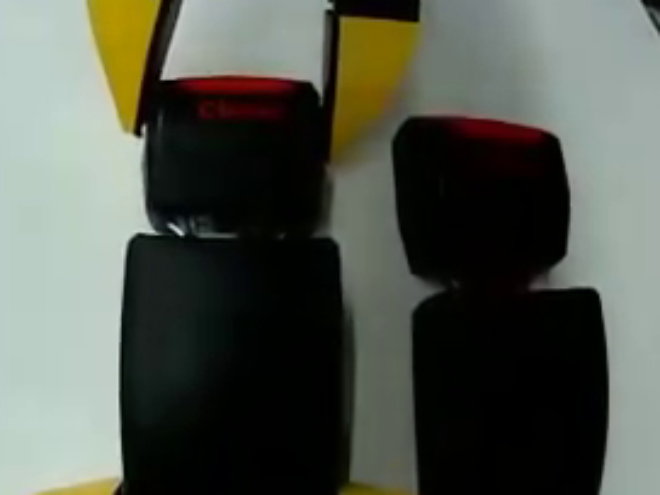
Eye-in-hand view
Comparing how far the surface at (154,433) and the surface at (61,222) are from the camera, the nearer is the surface at (154,433).
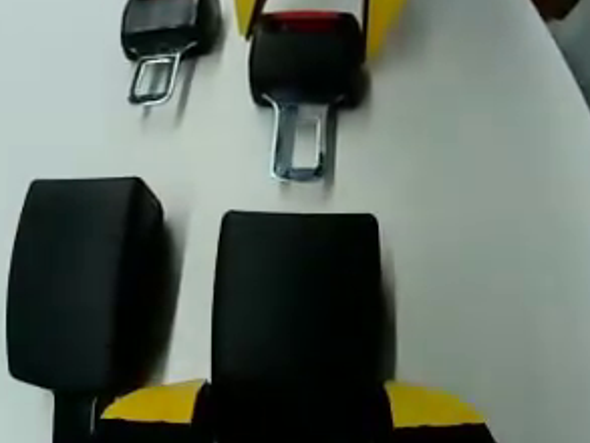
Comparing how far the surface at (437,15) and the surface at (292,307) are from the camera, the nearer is the surface at (292,307).
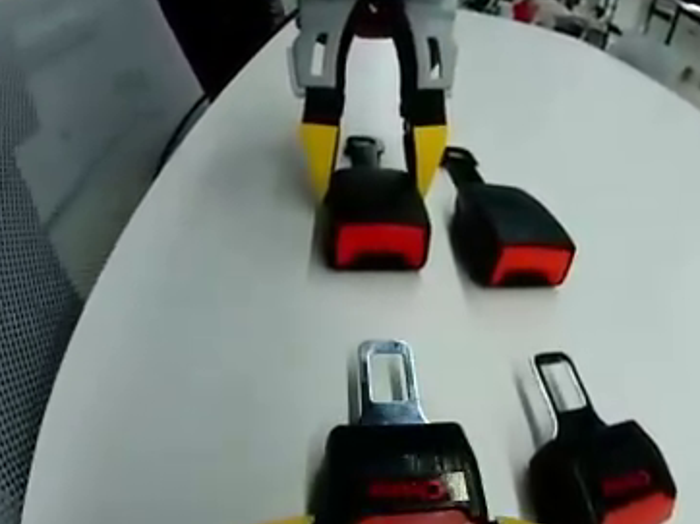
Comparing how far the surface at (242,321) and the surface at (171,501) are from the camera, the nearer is the surface at (171,501).
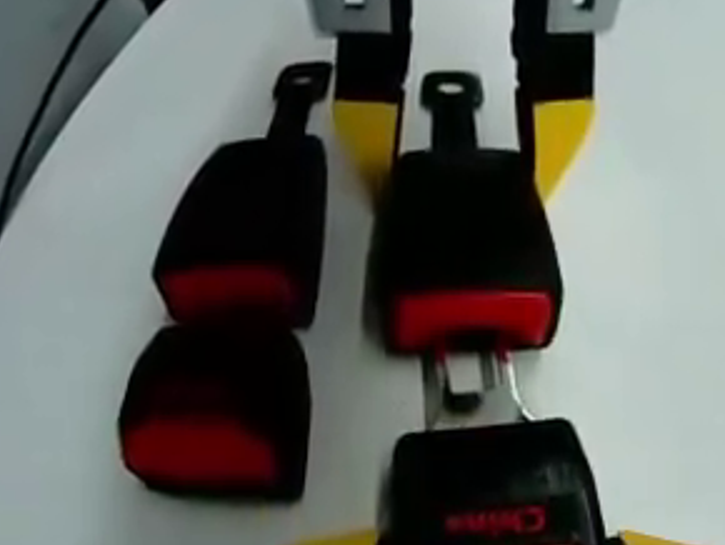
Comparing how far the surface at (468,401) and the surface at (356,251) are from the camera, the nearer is the surface at (468,401).
